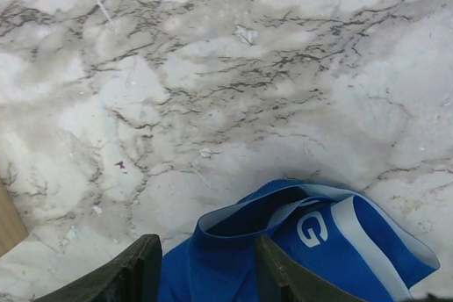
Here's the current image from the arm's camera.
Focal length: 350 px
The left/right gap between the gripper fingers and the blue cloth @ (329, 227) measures 64 mm right.
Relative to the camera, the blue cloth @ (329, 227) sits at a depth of 182 mm.
